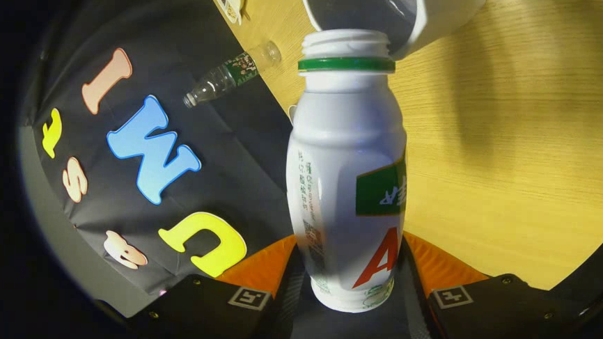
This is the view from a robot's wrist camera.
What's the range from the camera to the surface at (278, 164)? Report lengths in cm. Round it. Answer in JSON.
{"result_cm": 79}
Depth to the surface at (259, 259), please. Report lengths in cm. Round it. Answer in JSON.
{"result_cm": 12}
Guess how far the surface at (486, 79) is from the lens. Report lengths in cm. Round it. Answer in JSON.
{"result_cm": 15}
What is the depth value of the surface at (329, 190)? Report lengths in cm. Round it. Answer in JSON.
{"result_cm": 9}
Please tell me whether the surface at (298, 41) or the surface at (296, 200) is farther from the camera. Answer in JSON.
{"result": "surface at (298, 41)"}
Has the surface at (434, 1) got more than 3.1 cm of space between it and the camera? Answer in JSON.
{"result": true}
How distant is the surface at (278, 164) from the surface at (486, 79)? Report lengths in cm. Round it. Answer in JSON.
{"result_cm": 69}
